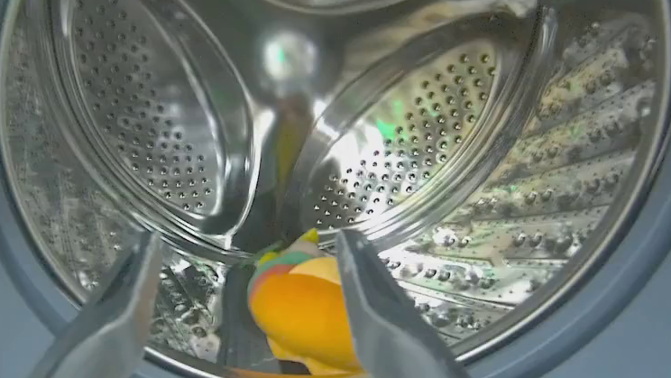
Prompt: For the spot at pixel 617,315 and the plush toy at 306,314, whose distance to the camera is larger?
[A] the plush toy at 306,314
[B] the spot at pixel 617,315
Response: A

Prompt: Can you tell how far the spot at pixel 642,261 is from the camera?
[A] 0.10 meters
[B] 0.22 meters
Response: B

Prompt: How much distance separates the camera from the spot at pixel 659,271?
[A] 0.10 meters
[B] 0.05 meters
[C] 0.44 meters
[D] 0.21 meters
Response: D

